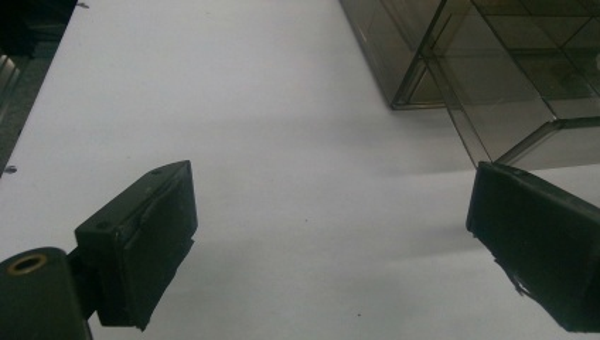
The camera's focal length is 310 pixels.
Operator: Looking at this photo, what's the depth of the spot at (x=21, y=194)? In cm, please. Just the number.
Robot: 12.3
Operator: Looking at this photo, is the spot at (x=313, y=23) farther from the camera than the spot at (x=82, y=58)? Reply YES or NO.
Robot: YES
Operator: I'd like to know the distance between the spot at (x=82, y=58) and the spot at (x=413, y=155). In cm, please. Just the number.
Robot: 18.9
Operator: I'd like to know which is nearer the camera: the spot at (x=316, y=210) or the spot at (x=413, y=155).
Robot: spot at (x=316, y=210)
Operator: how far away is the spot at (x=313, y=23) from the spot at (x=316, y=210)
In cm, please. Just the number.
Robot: 14.5
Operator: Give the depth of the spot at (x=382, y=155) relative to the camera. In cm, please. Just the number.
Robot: 15.4
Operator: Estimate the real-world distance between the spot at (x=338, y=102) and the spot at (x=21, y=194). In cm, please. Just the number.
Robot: 15.1
